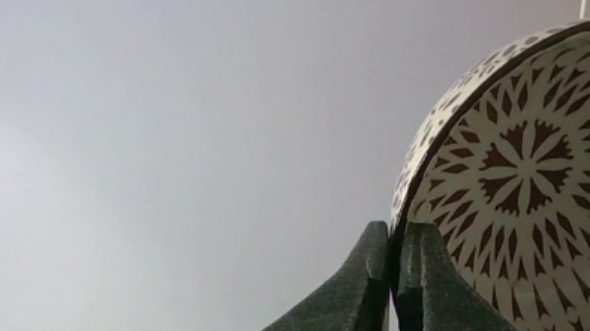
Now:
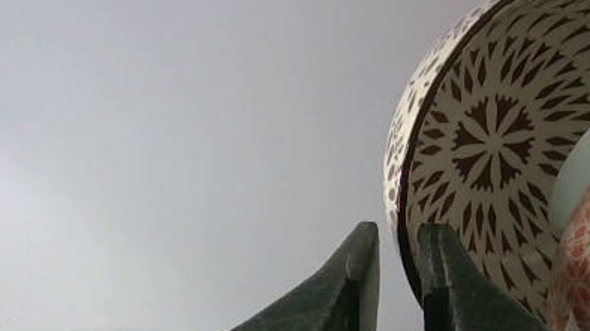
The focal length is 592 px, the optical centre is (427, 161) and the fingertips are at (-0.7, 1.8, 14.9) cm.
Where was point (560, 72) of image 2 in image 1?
out of view
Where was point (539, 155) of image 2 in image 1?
[575, 185]
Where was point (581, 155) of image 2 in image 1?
out of view
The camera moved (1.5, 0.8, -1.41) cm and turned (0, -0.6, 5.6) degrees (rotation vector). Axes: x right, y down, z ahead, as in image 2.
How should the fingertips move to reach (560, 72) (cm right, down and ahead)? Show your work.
Match in image 1: out of view, so can't triangulate
Depth ≈ 17.5 cm
Right of the camera = (x - centre x) × depth / focal length = (560 - 427) × 17.5 / 592 = 3.9 cm
Down from the camera = (y - centre y) × depth / focal length = (72 - 161) × 17.5 / 592 = -2.6 cm
Offset = (right, down, depth) - fingertips = (3.9, -2.6, 17.5) - (-0.7, 1.8, 14.9) = (4.6, -4.4, 2.6) cm
Would closing now pinch that exact spot? no
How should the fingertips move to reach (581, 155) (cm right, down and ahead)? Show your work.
Match in image 1: out of view, so can't triangulate
Depth ≈ 14.3 cm
Right of the camera = (x - centre x) × depth / focal length = (581 - 427) × 14.3 / 592 = 3.7 cm
Down from the camera = (y - centre y) × depth / focal length = (155 - 161) × 14.3 / 592 = -0.1 cm
Offset = (right, down, depth) - fingertips = (3.7, -0.1, 14.3) - (-0.7, 1.8, 14.9) = (4.4, -1.9, -0.6) cm
Would closing now pinch that exact spot? maybe
